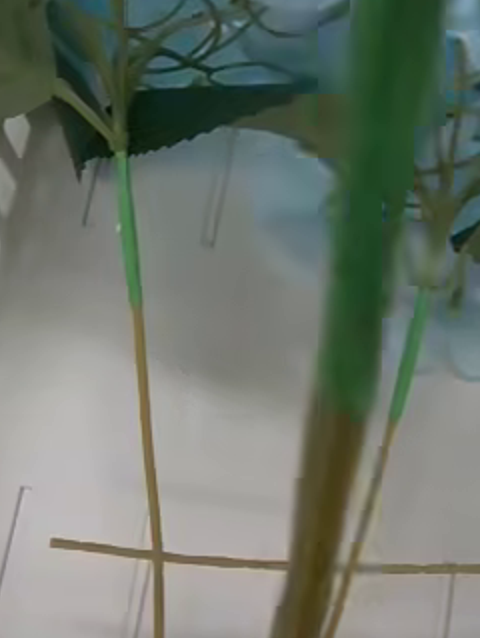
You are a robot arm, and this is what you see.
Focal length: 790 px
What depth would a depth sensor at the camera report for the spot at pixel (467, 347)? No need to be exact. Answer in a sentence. The depth is 307 mm.
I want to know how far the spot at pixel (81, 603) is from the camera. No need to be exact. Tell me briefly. 270 mm or so.
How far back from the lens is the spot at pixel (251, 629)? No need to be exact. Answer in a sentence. That's 269 mm.
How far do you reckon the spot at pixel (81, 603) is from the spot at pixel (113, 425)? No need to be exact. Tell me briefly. Looks like 66 mm.
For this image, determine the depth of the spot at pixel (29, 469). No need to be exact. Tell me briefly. About 286 mm from the camera.
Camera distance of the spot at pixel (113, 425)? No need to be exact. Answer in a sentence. The spot at pixel (113, 425) sits about 293 mm away.
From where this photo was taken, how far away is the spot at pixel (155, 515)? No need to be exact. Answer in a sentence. It's about 282 mm away.
